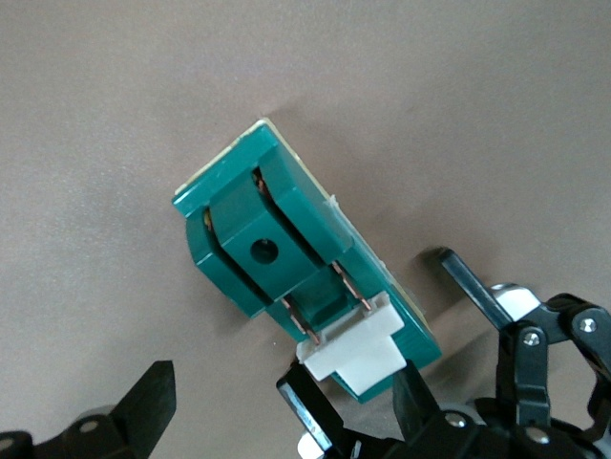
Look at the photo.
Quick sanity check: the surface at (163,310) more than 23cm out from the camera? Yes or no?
no
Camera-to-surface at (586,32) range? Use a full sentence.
From where the picture was taken, the surface at (586,32) is about 13.9cm away.
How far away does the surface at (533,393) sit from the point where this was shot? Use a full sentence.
Relative to the camera, the surface at (533,393) sits at a depth of 14.7cm.
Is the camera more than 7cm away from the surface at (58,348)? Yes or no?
yes
